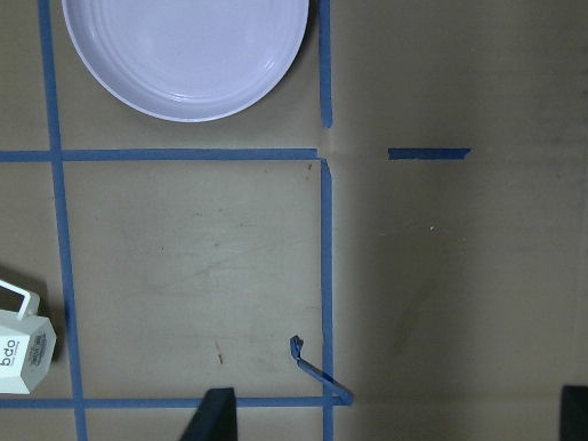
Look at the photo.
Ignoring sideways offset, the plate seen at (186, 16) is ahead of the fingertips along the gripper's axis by 30.9 centimeters.
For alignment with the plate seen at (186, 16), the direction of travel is left.
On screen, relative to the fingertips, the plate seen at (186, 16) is higher.
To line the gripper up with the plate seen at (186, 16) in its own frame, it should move 16.0 centimeters left and 18.4 centimeters up.
